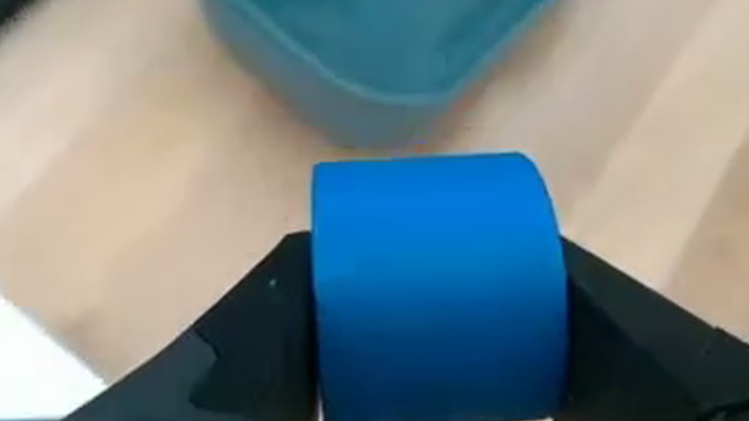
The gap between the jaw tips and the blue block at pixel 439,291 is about 2.7 centimeters.
